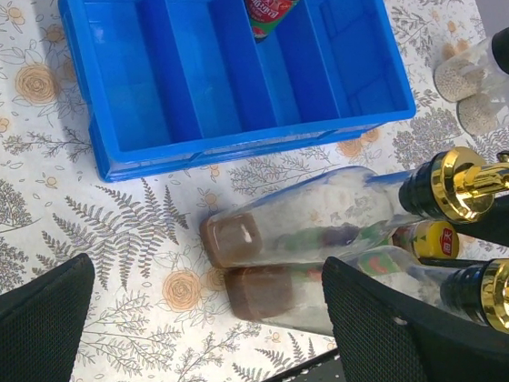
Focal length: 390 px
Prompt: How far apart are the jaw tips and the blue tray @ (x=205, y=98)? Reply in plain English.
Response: I'd put it at 30.9 cm.

